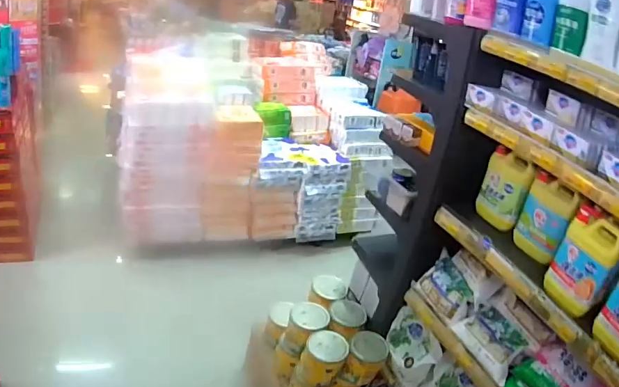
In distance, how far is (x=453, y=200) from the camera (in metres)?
1.23

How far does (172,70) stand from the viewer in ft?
7.16

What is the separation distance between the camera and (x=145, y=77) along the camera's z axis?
2102mm

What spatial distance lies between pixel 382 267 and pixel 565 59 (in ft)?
2.93

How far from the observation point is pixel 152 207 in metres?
2.13

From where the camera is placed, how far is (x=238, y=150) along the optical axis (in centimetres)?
225.3

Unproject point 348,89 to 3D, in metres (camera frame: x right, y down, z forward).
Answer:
(0.285, -0.716, 2.934)

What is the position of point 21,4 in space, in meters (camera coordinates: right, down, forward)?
(-2.355, -1.622, 2.745)

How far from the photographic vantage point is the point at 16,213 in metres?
1.88

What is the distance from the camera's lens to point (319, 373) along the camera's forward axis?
1443 mm

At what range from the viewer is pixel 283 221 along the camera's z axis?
2.62 m

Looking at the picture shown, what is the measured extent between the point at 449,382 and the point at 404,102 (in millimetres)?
4451

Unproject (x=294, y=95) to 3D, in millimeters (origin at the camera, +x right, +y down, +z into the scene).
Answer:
(-90, -666, 2892)

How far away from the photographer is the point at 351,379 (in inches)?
55.37
